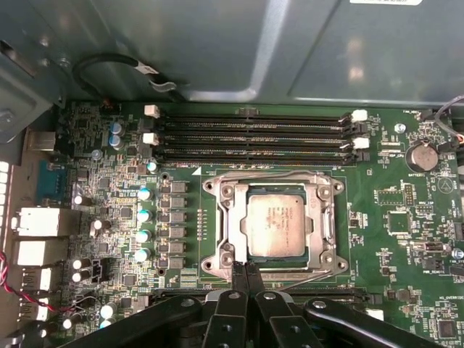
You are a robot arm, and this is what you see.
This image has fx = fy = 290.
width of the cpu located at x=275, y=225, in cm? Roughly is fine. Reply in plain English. The real width of the cpu located at x=275, y=225 is roughly 4 cm.
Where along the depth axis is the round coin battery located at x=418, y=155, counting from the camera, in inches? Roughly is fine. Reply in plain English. Seen from the camera, the round coin battery located at x=418, y=155 lies at a depth of 8 in.
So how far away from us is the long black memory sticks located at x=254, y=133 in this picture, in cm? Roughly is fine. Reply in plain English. Seen from the camera, the long black memory sticks located at x=254, y=133 lies at a depth of 21 cm.
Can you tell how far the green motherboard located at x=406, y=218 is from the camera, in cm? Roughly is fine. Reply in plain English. Relative to the camera, the green motherboard located at x=406, y=218 sits at a depth of 21 cm.
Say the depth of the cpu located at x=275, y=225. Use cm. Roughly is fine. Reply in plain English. The cpu located at x=275, y=225 has a depth from the camera of 20 cm.
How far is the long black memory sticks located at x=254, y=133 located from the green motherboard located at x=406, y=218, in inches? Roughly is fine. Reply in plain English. Taking depth into account, the long black memory sticks located at x=254, y=133 and the green motherboard located at x=406, y=218 are 5 in apart.
